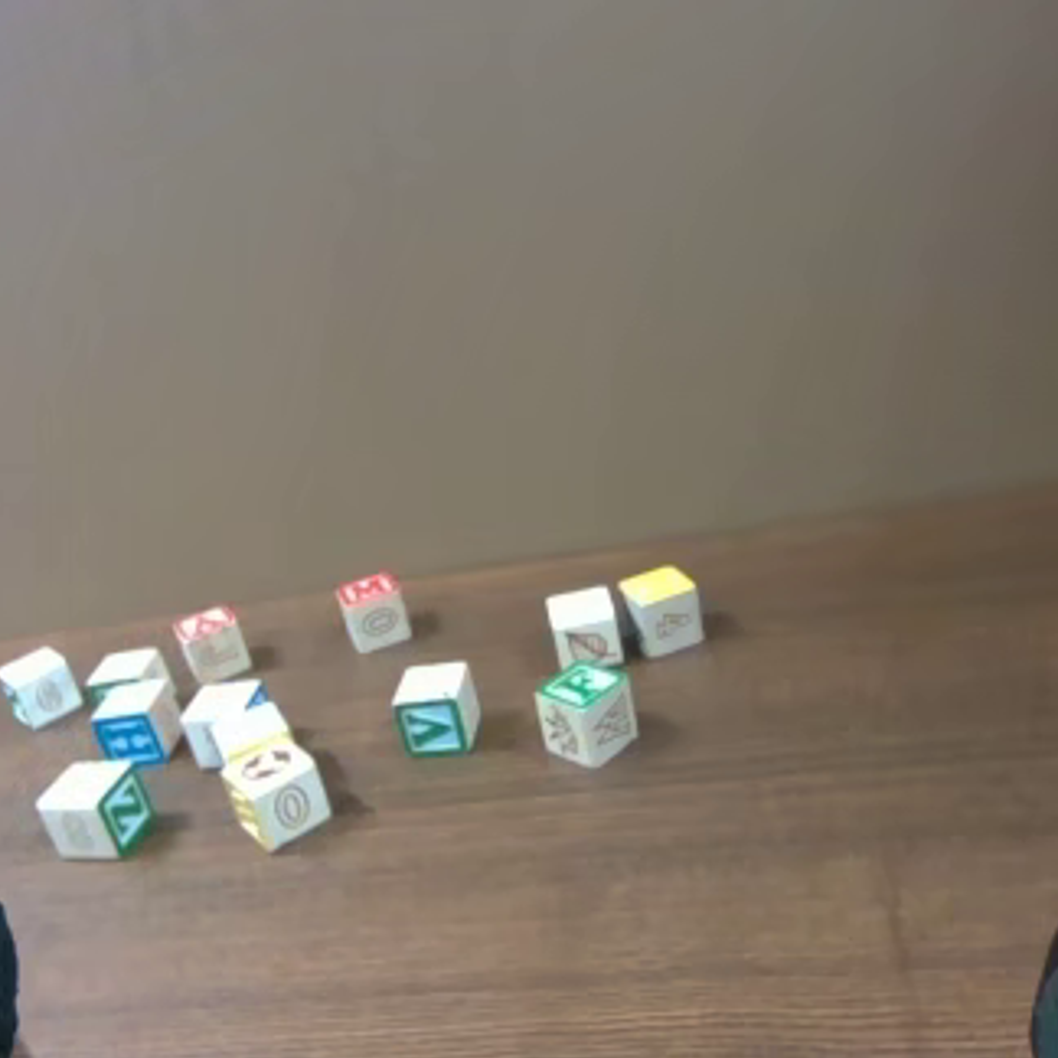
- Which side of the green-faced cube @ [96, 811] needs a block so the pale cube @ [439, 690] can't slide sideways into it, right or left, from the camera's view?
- Right
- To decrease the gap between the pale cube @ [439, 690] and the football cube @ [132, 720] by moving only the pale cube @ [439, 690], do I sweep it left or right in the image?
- Left
